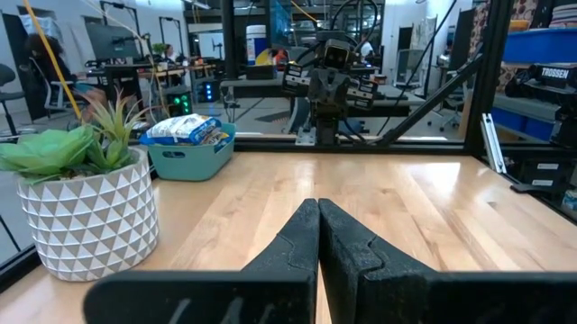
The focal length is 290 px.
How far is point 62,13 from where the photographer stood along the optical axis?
4.284m

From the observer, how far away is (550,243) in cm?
38.5

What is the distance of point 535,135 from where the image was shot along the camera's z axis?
248.4cm

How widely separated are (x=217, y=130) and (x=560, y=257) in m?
0.607

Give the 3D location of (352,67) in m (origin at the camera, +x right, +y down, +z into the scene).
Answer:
(0.133, -0.211, 0.632)

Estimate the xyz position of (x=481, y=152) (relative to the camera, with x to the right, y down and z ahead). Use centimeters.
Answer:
(46.4, -3.0, 70.3)

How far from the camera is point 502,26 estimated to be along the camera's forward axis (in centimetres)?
60.9

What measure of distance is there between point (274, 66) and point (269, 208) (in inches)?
33.18

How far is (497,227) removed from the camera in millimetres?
421

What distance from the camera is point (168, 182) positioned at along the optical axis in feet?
1.941

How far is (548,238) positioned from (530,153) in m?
0.408

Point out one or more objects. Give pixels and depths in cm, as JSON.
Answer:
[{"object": "blue-white packs", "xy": [185, 129], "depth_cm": 56.2}]

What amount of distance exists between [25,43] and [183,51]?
239.0 centimetres

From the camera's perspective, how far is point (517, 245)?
1.251 feet

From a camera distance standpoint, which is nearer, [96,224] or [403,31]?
[96,224]

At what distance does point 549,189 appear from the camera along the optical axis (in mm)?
722

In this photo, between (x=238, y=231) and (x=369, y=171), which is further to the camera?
(x=369, y=171)

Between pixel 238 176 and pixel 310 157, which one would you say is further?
pixel 310 157
